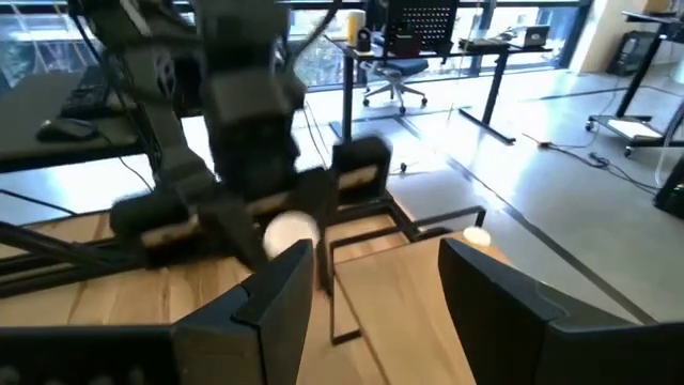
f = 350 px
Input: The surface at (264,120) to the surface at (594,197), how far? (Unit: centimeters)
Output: Looks like 271 cm.
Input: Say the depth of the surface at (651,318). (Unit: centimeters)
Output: Roughly 154 cm.
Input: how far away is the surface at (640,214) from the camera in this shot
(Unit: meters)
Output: Around 2.18 m.
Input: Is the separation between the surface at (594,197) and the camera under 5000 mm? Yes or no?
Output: Yes.
